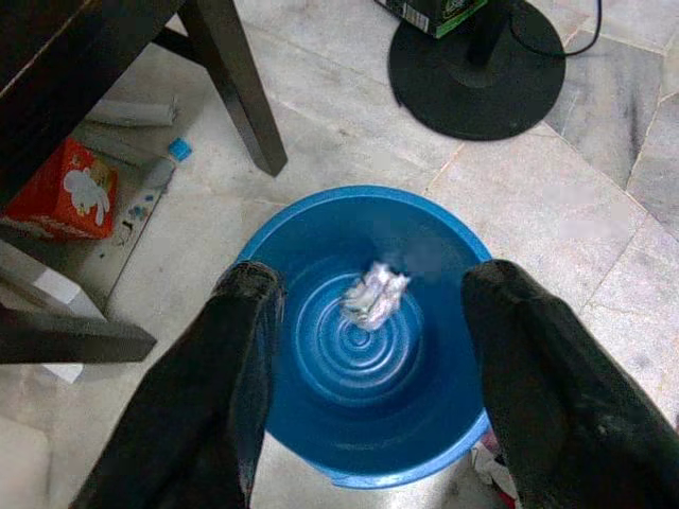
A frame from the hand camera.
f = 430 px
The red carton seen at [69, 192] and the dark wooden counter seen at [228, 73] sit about 28.9 cm from each other.
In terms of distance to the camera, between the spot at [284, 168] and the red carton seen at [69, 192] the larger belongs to the spot at [284, 168].
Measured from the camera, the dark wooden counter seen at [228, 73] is 44.6 cm away.
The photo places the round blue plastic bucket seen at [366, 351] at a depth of 63.0 cm.
